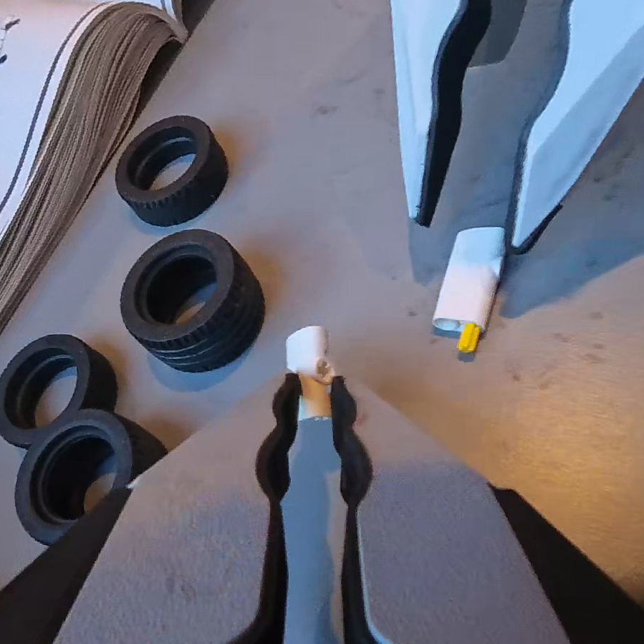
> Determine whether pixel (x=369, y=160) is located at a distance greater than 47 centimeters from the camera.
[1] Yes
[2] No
2
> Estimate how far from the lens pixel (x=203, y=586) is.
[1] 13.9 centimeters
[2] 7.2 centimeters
2
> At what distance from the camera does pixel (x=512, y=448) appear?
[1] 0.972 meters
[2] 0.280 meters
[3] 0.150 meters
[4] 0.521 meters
3
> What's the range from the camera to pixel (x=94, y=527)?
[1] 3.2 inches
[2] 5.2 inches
1
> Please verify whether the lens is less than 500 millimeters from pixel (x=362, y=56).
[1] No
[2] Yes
2
